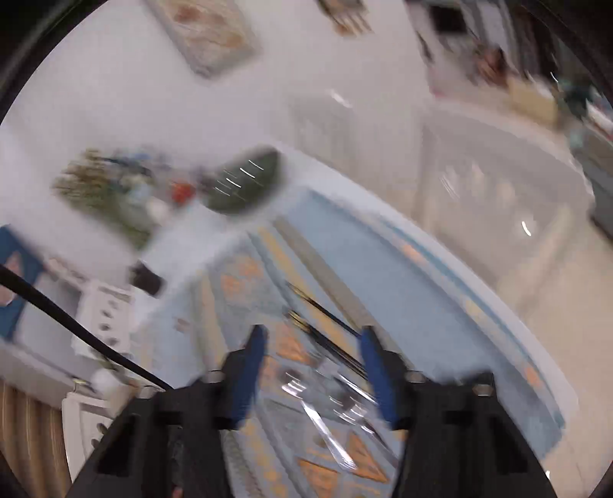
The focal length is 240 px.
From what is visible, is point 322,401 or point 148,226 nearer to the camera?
point 322,401

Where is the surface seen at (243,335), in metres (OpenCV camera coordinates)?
(-0.110, 0.109, 0.383)

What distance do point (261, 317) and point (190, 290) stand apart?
250 millimetres

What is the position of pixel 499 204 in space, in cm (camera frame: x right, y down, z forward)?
(33.0, -11.4, 29.2)

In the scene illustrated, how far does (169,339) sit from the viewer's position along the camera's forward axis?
0.46m

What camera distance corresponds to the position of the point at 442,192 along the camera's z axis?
0.40 m

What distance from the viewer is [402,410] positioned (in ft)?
0.20

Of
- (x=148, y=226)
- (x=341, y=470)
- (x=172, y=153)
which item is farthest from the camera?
(x=148, y=226)

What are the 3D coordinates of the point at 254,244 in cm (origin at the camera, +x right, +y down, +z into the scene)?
(-11.5, -5.9, 50.9)

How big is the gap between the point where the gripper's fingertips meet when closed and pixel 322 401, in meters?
0.20

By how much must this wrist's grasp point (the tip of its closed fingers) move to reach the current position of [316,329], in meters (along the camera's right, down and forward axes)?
(0.012, 0.048, 0.208)

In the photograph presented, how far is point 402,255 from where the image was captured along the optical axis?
0.34 meters

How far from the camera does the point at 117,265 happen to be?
75.3 centimetres

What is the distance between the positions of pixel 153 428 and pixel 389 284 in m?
0.33

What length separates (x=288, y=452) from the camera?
0.25 meters

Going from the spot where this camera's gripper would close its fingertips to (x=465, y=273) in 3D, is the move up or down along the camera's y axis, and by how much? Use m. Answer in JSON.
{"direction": "up", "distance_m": 0.033}

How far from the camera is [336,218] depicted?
44.4 cm

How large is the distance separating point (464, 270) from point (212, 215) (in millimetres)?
685

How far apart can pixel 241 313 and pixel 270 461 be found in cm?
25.8

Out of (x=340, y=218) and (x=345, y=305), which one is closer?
(x=345, y=305)

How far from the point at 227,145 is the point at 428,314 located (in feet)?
3.14

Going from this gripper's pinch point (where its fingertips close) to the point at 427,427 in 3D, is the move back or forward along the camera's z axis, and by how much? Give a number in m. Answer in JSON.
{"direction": "back", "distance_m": 0.078}

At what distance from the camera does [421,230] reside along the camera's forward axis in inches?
14.11

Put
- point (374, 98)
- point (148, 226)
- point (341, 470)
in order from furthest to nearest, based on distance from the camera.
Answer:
point (148, 226) > point (374, 98) > point (341, 470)

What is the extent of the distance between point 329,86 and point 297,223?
48.0 cm

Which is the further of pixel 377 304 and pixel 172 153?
pixel 172 153

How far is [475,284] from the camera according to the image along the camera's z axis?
26.8 cm
